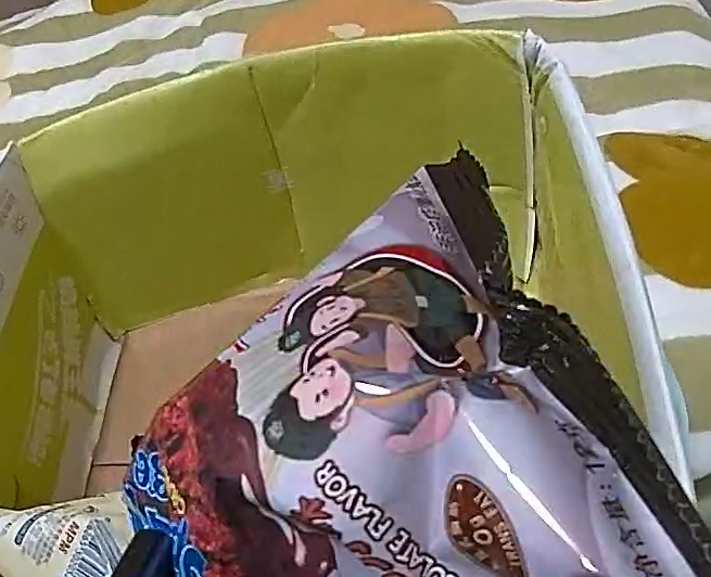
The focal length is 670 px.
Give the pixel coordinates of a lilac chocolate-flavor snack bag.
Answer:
[417,502]

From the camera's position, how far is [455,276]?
0.349 feet

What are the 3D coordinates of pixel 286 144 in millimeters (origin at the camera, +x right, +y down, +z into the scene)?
(-33, -69, 313)

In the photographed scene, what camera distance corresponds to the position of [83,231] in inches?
12.57

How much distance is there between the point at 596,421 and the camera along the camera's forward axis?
8.1 centimetres

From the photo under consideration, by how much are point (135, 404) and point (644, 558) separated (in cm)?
29.5

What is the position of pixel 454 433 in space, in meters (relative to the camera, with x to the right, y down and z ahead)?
(0.012, 0.018, 0.081)

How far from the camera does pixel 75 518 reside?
0.198 meters

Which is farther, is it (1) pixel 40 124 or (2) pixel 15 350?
(1) pixel 40 124

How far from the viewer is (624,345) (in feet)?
0.563

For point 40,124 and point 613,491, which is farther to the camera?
point 40,124

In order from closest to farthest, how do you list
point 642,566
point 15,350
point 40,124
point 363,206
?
point 642,566 < point 15,350 < point 363,206 < point 40,124

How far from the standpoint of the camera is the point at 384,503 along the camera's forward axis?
0.082m

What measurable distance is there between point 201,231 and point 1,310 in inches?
4.30

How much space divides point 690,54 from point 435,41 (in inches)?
24.17

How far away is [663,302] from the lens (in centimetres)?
46.6

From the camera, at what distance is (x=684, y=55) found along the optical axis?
28.40 inches

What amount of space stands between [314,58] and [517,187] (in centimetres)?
11.1
